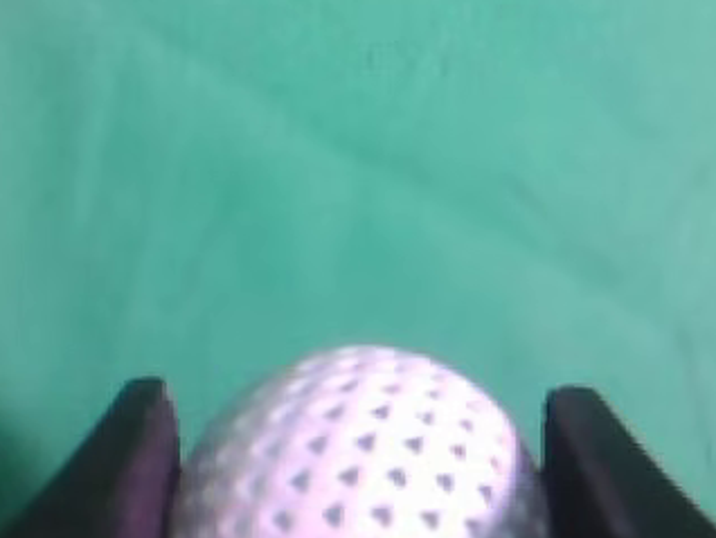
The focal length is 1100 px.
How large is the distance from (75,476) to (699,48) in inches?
7.06

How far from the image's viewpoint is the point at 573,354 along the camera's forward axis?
0.770 ft

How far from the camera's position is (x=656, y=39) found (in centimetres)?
23.3

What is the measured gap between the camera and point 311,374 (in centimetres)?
11.3

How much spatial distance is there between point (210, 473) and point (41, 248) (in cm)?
13.9

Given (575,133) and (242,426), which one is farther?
(575,133)

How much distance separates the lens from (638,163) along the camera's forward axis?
0.234 m

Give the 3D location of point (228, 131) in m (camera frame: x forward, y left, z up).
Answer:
(0.233, 0.028, 0.029)

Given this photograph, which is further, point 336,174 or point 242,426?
point 336,174

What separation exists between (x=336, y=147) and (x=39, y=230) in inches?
2.55

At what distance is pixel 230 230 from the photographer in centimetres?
23.4

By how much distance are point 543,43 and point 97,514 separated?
0.169 m

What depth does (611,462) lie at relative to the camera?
0.330 ft

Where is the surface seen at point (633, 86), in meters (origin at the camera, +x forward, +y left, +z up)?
(0.233, -0.059, 0.039)

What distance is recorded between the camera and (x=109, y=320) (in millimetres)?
234

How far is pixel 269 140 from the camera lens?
23.3 centimetres

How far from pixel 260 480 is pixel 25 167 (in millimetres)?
149

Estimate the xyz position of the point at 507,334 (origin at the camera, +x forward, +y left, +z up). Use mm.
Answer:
(235, -31, -14)

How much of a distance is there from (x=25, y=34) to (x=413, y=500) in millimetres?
168

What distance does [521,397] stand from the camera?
0.771ft

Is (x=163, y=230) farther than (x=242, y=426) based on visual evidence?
Yes
